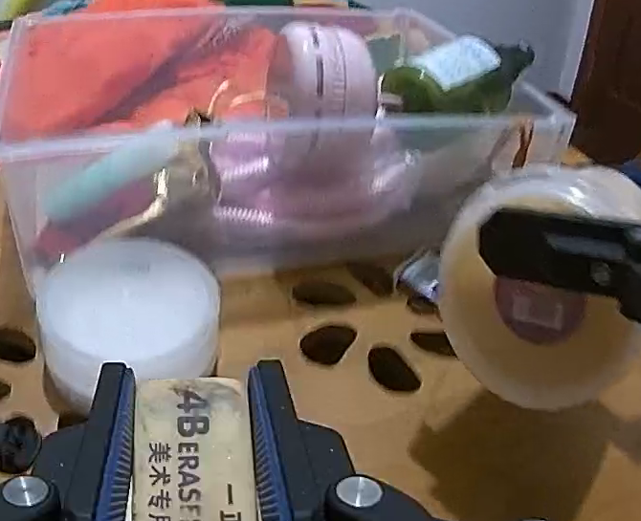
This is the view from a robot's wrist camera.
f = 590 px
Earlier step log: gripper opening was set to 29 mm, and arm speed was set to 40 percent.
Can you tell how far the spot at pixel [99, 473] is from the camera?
3in
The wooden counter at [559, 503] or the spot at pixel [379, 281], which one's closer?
The wooden counter at [559, 503]
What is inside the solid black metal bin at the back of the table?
The bin is not black metal but clear plastic, and it holds orange fabric, a pink container, a green bottle and other items.
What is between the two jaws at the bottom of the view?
The jaws are holding a cream-colored eraser with dark printing on it.
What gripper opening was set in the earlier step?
29 mm
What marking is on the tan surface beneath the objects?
Dark, irregular spots
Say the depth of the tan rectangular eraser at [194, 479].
4in
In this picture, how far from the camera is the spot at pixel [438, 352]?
9in
